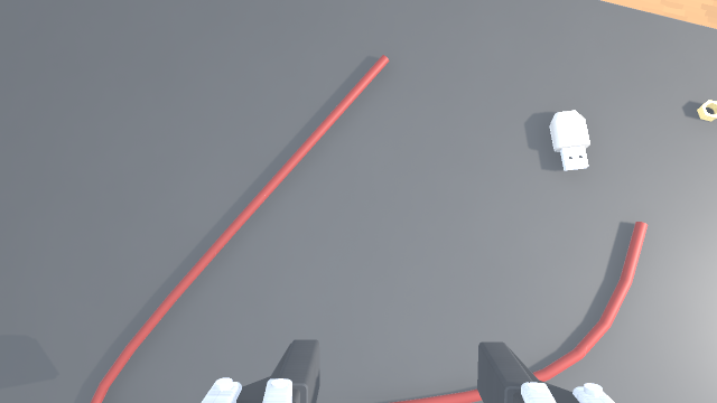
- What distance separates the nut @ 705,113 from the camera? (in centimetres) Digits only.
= 26.1
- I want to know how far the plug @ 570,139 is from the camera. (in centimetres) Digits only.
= 26.3
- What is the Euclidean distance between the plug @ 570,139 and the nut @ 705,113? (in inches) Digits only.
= 2.9
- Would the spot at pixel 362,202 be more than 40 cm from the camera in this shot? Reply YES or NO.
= NO
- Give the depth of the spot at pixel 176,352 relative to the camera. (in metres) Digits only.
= 0.274
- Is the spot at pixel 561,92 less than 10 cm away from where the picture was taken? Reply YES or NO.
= NO
